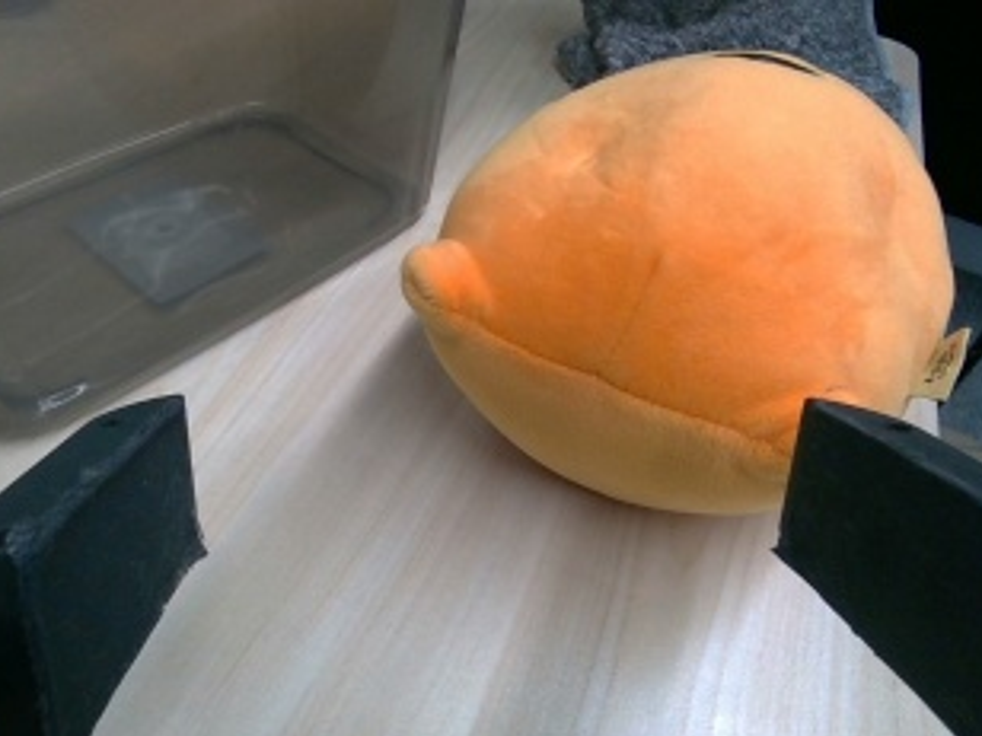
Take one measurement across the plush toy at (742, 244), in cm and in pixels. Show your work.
True span ≈ 12.3 cm
Endpoints: (502, 429), (893, 128)
Apparent span = √((893 − 502)² + (429 − 128)²) = 493 px
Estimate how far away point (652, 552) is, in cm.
19.4
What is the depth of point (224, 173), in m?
0.198
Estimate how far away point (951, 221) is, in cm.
123.2
